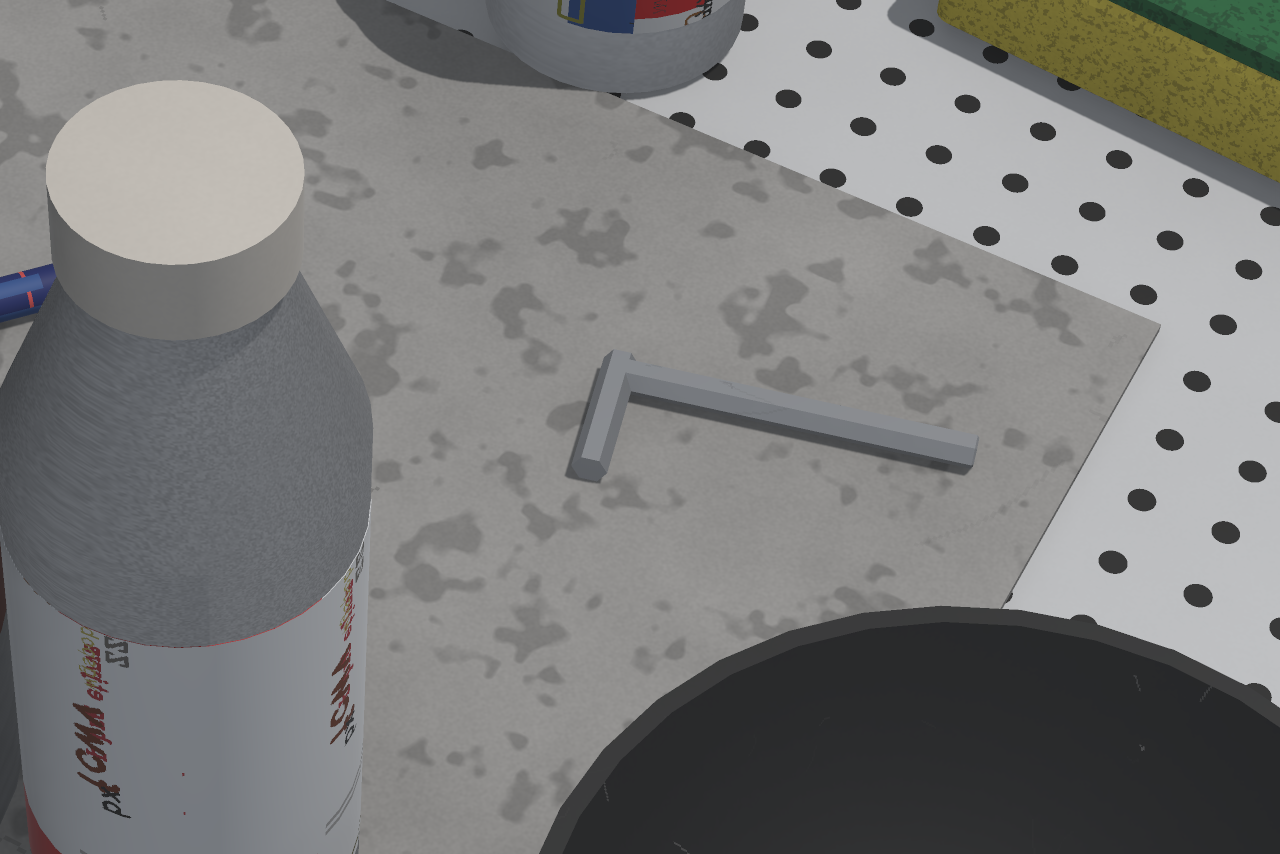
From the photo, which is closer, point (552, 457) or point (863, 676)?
point (863, 676)

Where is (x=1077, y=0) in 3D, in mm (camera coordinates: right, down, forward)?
(80, -78, 634)

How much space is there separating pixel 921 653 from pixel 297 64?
18.7 cm

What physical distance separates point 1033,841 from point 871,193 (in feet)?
0.488

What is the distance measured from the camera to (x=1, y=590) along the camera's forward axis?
495 mm

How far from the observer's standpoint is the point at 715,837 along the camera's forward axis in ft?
1.673

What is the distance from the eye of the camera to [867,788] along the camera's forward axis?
1.708ft

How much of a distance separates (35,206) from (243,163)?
20.7 centimetres

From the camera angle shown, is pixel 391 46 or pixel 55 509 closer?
pixel 55 509

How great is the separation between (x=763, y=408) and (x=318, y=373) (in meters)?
0.169

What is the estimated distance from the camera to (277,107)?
0.627m

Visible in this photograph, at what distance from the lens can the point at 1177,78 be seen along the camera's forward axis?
2.075 ft

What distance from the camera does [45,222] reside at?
605 millimetres

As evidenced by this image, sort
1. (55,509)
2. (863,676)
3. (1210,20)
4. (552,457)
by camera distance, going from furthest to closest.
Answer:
(1210,20) > (552,457) > (863,676) > (55,509)

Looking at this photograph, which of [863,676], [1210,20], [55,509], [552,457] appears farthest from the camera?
[1210,20]

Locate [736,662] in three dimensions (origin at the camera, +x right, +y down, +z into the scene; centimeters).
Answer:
(1.4, 3.4, 50.6)

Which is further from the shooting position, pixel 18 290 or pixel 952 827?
pixel 18 290

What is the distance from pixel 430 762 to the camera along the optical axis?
53.8 centimetres

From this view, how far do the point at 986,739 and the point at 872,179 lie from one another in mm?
142

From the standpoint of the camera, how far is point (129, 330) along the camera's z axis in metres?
0.406

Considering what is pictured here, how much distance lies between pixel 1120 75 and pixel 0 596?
0.810ft

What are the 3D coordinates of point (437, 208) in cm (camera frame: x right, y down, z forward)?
(-3.6, -3.9, 61.4)

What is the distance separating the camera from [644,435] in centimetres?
58.4
